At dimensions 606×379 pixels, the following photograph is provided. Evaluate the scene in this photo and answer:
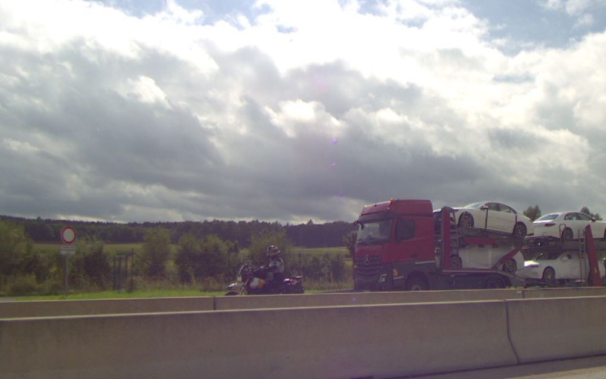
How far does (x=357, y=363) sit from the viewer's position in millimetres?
6553

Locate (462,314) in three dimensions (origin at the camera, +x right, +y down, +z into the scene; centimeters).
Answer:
(206, 153, 740)

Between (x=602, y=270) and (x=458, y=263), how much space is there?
8988mm

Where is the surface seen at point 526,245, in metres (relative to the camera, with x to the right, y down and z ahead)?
(9.48, 2.29, 24.50)

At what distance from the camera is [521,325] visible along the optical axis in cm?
781

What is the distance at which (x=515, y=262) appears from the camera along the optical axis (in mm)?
23757

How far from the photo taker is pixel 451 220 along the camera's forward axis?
2237 centimetres

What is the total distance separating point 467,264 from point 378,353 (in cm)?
1681

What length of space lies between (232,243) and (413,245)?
5435cm

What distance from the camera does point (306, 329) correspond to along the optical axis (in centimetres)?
640

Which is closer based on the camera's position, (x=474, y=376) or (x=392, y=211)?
(x=474, y=376)

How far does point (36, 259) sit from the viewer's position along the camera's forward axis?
6341 centimetres

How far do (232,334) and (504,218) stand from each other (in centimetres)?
2017

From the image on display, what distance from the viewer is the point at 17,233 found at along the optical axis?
60.4 metres

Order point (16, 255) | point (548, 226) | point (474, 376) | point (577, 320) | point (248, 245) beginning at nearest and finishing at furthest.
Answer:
point (474, 376) → point (577, 320) → point (548, 226) → point (16, 255) → point (248, 245)

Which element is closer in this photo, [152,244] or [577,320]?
[577,320]

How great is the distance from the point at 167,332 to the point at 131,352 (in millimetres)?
366

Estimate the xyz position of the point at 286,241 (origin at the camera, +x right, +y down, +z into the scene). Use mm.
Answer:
(-2029, 6508, 77203)

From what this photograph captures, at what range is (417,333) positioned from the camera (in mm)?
7063

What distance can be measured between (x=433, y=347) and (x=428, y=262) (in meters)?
15.0

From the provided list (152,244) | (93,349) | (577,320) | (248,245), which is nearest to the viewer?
(93,349)

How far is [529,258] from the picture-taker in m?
24.5

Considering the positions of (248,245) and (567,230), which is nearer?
(567,230)
